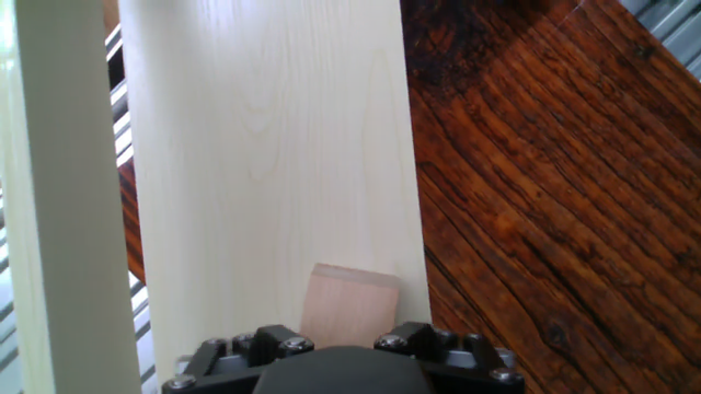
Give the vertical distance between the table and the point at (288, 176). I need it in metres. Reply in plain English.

It's 0.262 metres up.

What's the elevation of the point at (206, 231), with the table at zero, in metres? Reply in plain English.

Its height is 0.262 metres.

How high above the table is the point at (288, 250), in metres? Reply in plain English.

It's 0.263 metres up.

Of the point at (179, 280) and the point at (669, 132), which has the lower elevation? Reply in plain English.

The point at (669, 132) is lower.

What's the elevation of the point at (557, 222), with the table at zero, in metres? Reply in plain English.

Its height is 0.000 metres.

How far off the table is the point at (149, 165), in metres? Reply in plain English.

Its height is 0.261 metres.

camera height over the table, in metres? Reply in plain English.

It's 0.571 metres up.

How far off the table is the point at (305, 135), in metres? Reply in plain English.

Its height is 0.262 metres.

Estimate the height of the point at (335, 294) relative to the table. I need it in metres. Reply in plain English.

Its height is 0.309 metres.

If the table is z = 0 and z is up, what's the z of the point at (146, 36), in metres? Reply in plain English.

It's 0.259 metres up.

